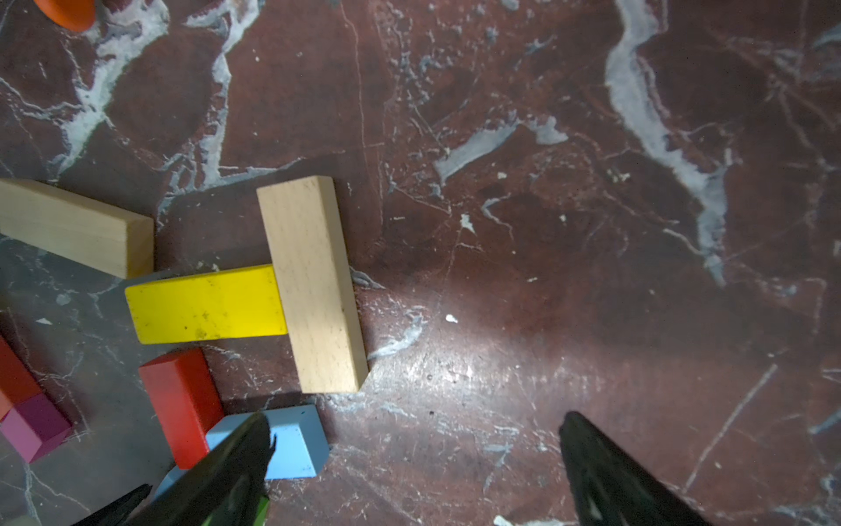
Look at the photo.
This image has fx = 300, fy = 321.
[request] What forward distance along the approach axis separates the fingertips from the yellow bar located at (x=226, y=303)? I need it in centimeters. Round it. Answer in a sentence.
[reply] The remaining forward travel before the fingers are even with the yellow bar located at (x=226, y=303) is 5 cm.
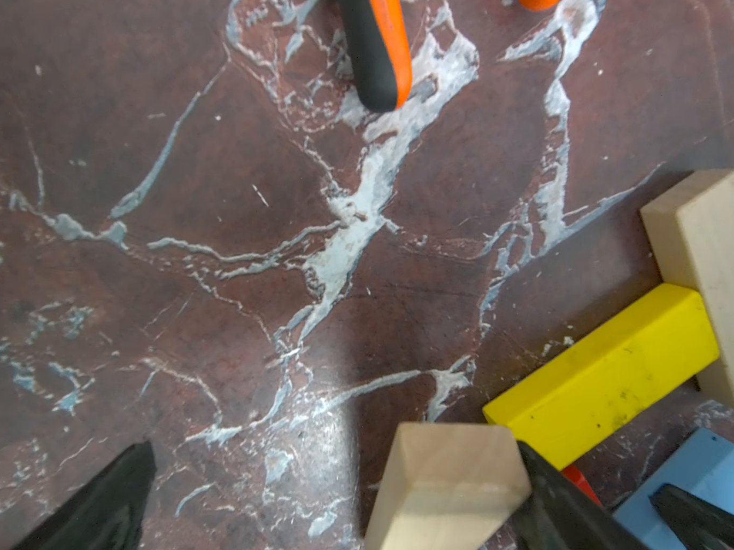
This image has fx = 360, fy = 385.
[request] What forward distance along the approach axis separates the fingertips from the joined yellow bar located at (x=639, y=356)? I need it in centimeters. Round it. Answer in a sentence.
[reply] The remaining forward travel before the fingers are even with the joined yellow bar located at (x=639, y=356) is 4 cm.
